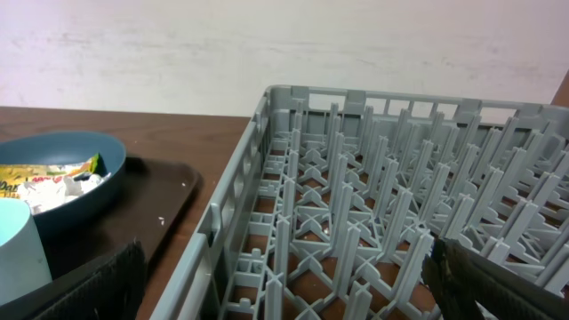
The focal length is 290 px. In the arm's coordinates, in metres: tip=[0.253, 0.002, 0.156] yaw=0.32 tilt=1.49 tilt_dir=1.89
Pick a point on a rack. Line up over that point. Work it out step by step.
Rack: pixel (373, 213)
Going straight down, the gripper lands: below the image
Gap right in the image ≈ 0.110 m
Gap up in the image ≈ 0.202 m
Image right, in the arm's axes = (cos(yaw), sin(yaw)) = (cos(0.32), sin(0.32)) = (0.949, 0.315)
Image up, in the arm's axes = (-sin(yaw), cos(yaw)) = (-0.315, 0.949)
Move = gap right × image right + gap up × image up = 0.110 × (0.949, 0.315) + 0.202 × (-0.315, 0.949) = (0.041, 0.226) m
New position = tip + move = (0.253, 0.002) + (0.041, 0.226) = (0.294, 0.228) m
Length of the move = √(0.041² + 0.226²) = 0.230 m
Lined up to begin with (within 0.02 m)? 0.230 ≥ 0.02, so no
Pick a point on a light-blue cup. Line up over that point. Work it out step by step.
Light-blue cup: pixel (17, 258)
Going straight down, the gripper lands: below the image
Gap right in the image ≈ -0.193 m
Gap up in the image ≈ 0.080 m
Image right, in the arm's axes = (cos(yaw), sin(yaw)) = (cos(0.32), sin(0.32)) = (0.949, 0.315)
Image up, in the arm's axes = (-sin(yaw), cos(yaw)) = (-0.315, 0.949)
Move = gap right × image right + gap up × image up = -0.193 × (0.949, 0.315) + 0.080 × (-0.315, 0.949) = (-0.208, 0.015) m
New position = tip + move = (0.253, 0.002) + (-0.208, 0.015) = (0.045, 0.017) m
Length of the move = √((-0.208)² + 0.015²) = 0.209 m
Lined up to begin with (within 0.02 m)? 0.209 ≥ 0.02, so no
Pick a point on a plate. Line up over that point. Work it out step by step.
Plate: pixel (84, 149)
Going straight down, the gripper lands: below the image
Gap right in the image ≈ -0.284 m
Gap up in the image ≈ 0.297 m
Image right, in the arm's axes = (cos(yaw), sin(yaw)) = (cos(0.32), sin(0.32)) = (0.949, 0.315)
Image up, in the arm's axes = (-sin(yaw), cos(yaw)) = (-0.315, 0.949)
Move = gap right × image right + gap up × image up = -0.284 × (0.949, 0.315) + 0.297 × (-0.315, 0.949) = (-0.363, 0.192) m
New position = tip + move = (0.253, 0.002) + (-0.363, 0.192) = (-0.110, 0.194) m
Length of the move = √((-0.363)² + 0.192²) = 0.411 m
Lined up to begin with (within 0.02 m)? 0.411 ≥ 0.02, so no
